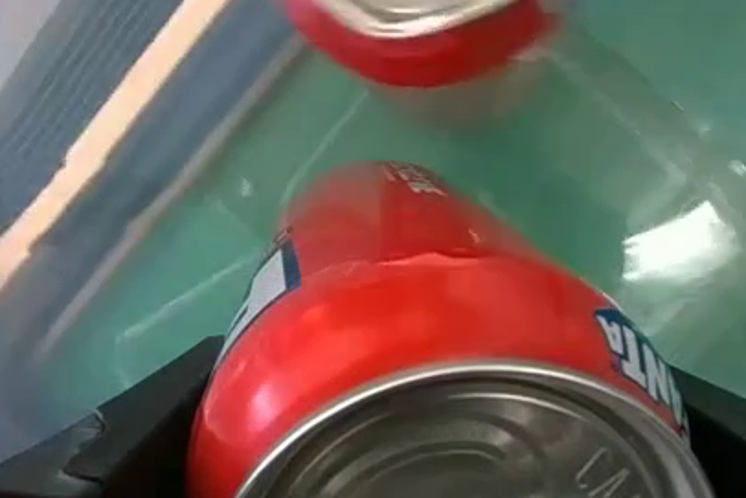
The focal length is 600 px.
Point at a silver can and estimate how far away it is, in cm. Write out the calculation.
Pixel: (484, 475)
Endpoints: (254, 474), (700, 474)
Span in the image = 700 - 254 = 446 px
Actual span ≈ 4.8 cm
Depth = focal length × actual span / span in the image = 600 × 4.8 / 446 = 6.5 cm
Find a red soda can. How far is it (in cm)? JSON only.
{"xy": [440, 445], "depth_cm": 6.4}
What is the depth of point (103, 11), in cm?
23.8
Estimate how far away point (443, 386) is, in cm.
6.0
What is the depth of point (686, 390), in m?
0.082
